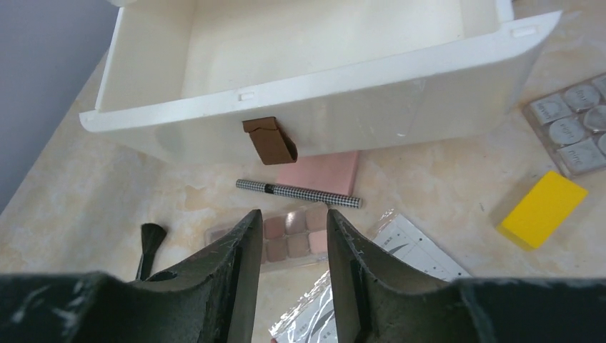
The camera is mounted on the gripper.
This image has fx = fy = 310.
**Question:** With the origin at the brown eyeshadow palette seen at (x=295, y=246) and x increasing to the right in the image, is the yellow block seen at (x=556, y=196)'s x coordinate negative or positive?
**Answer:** positive

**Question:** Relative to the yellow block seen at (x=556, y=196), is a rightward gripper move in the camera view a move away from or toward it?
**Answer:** toward

